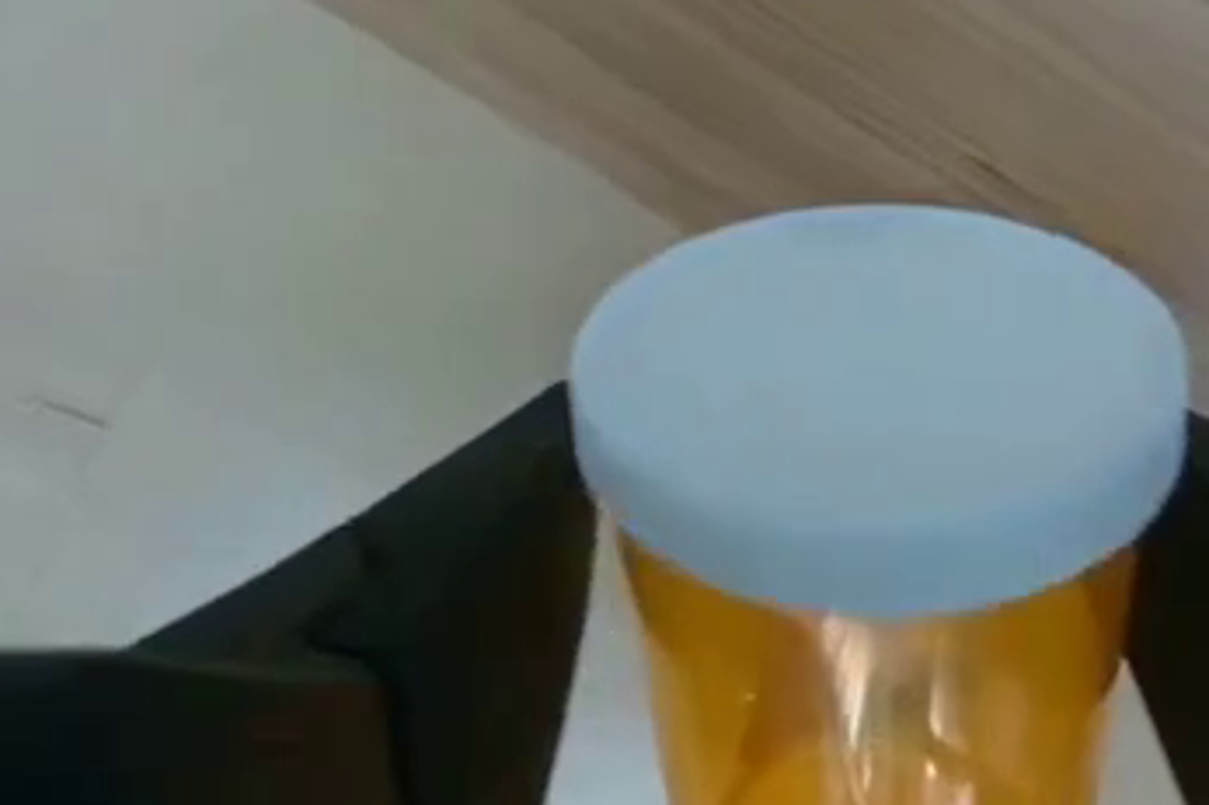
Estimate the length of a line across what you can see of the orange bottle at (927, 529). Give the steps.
Real size ≈ 3.9 cm
Edges: (614, 529), (1148, 529)
Apparent size = 1148 - 614 = 534 px
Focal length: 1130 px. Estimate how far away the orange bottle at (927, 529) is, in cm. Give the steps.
Distance = focal length · real size / apparent size = 1130 · 3.9 / 534 = 8.3 cm
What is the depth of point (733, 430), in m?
0.08
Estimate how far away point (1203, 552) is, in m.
0.08
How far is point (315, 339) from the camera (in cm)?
11.5
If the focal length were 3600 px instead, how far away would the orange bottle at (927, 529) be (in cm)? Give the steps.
Distance = focal length · real size / apparent size = 3600 · 3.9 / 534 = 26.3 cm
